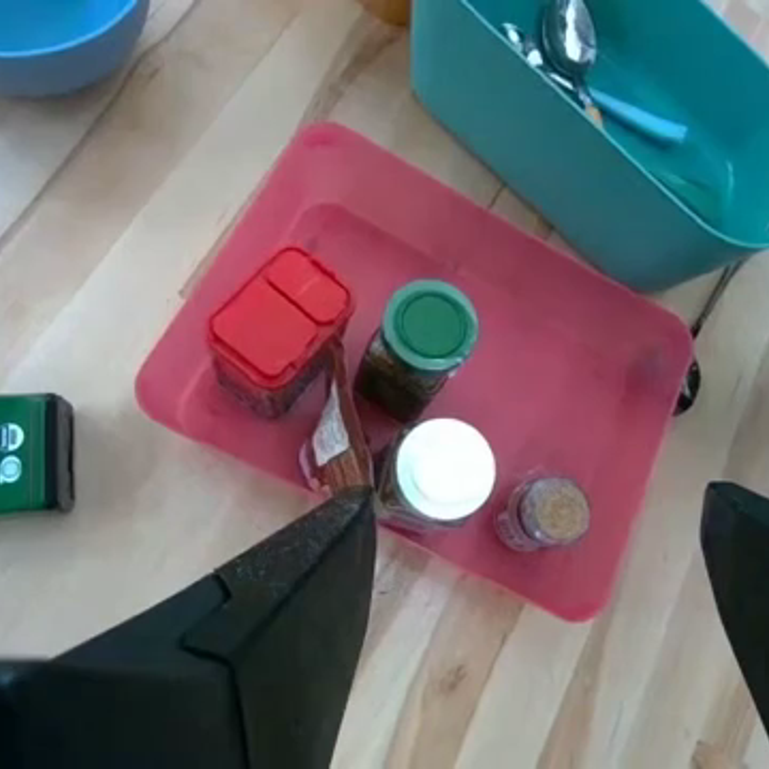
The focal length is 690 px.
How far forward along the approach axis does the spice jars located at (430, 340) sit relative to the gripper's fingertips (mm)? A rough figure will do. Leave out the unit.

206

is the spice jars located at (430, 340) on the gripper's right side

Nope.

What is the forward (approach-axis) distance from the jaw tips to the pink tray located at (622, 351) (mm)? A rough figure will do. Leave out the unit.

334

Would the gripper have to move left or right to meet the pink tray located at (622, 351)?

right

